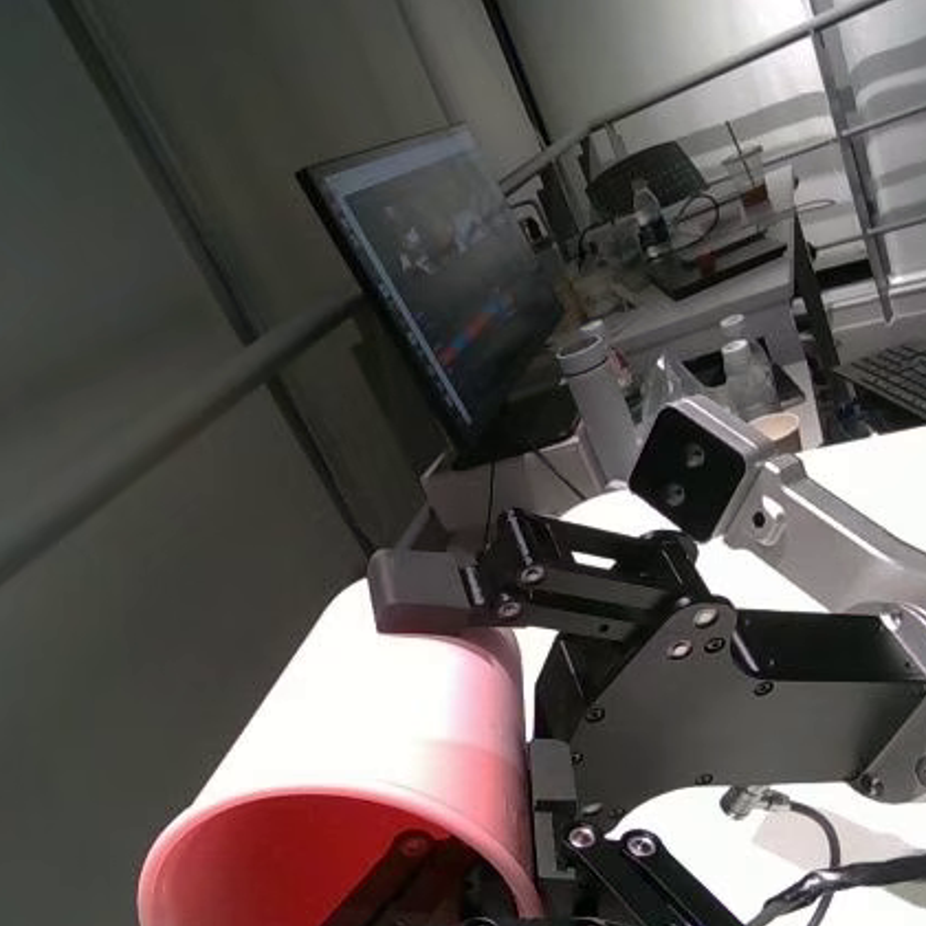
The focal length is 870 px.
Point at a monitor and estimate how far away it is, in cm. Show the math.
Position in the image: (441, 260)
Edges: (380, 147), (515, 376)
Apparent size = sqrt((515 - 380)^2 + (376 - 147)^2) = 266 px
Real size ≈ 35.5 cm
Distance = focal length * real size / apparent size = 870 * 35.5 / 266 = 116.1 cm
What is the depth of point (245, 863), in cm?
16.8
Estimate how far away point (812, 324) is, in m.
2.227
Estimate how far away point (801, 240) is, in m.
2.085
